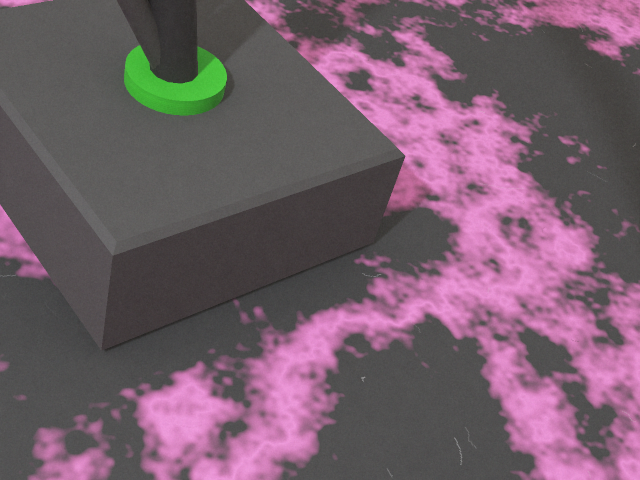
* **the surface at column 560, row 446 distance to camera:** 274 mm
* **the surface at column 592, row 321 distance to camera:** 312 mm
* **the surface at column 119, row 342 distance to camera:** 262 mm
* **the surface at column 43, row 49 distance to camera:** 281 mm
* **the surface at column 305, row 114 distance to camera:** 288 mm
* **the surface at column 124, row 286 distance to camera:** 246 mm
* **viewer distance to the surface at column 184, row 370:** 263 mm
* **dist the surface at column 43, row 49 to the surface at column 124, row 286:** 80 mm
